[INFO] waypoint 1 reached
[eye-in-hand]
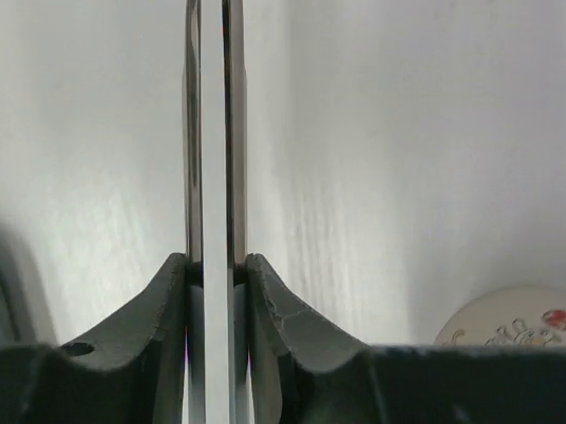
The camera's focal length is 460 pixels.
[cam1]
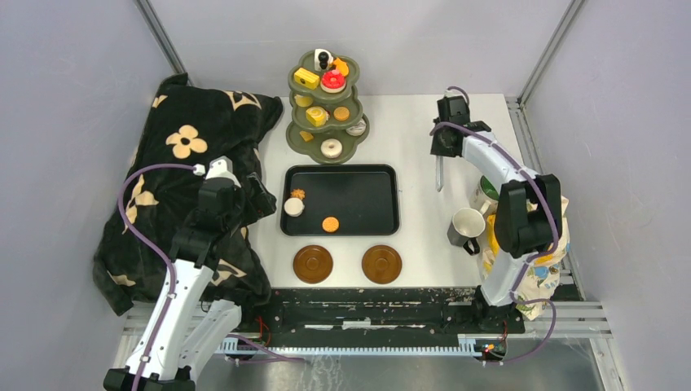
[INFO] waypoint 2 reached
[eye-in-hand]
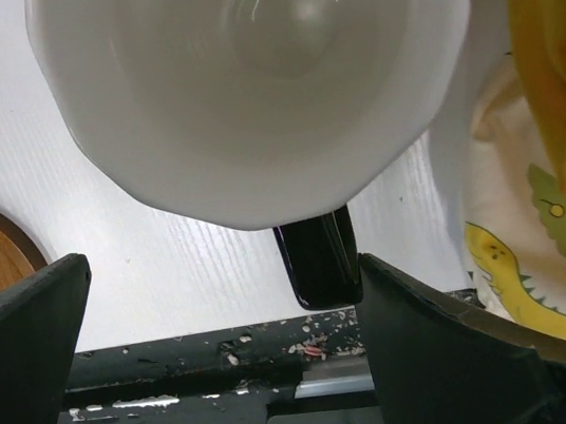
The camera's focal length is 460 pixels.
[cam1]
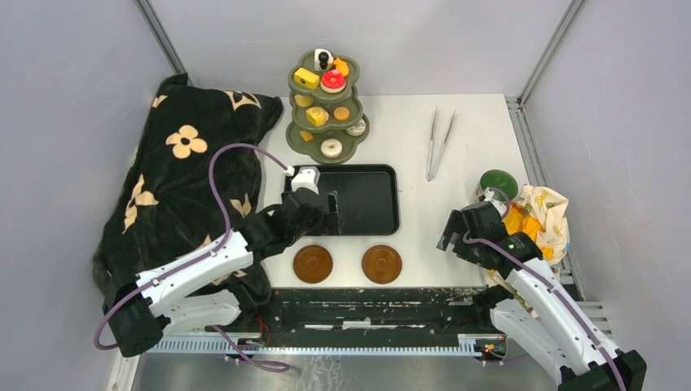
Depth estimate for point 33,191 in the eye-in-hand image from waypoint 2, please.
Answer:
22.9 centimetres
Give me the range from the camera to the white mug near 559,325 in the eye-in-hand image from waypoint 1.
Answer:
22.5 centimetres
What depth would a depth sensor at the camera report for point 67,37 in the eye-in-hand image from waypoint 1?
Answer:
22.0 centimetres
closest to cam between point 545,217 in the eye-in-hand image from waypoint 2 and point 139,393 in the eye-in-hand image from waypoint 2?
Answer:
point 545,217 in the eye-in-hand image from waypoint 2
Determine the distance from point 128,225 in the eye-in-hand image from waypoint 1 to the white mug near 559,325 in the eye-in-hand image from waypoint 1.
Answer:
21.6 centimetres
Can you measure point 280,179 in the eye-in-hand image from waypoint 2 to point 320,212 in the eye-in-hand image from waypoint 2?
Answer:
1.1 centimetres
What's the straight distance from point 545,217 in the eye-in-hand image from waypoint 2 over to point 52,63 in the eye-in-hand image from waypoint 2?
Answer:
15.8 centimetres
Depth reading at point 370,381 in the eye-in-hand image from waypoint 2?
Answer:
24.9 centimetres
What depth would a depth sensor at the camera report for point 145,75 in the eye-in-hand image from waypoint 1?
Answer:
22.8 centimetres
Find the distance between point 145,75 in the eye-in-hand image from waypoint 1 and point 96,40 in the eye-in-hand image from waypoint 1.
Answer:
3.0 centimetres
